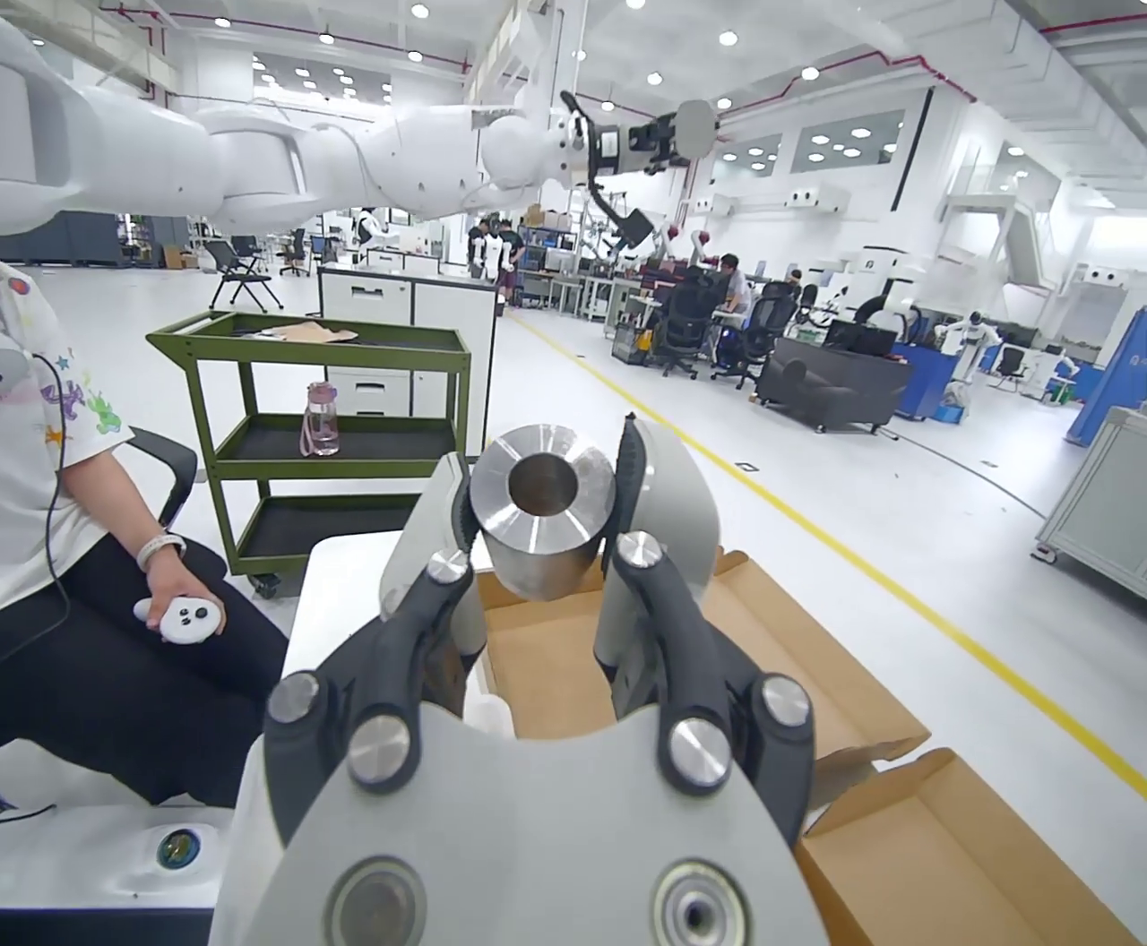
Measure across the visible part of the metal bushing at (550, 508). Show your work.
Actual size: about 3.5 cm
Edges: (483, 532), (614, 486)
Size in the image = sqrt((614 - 483)^2 + (532 - 486)^2) = 139 px
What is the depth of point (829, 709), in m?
0.483
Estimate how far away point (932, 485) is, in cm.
253.4
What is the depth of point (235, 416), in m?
2.299
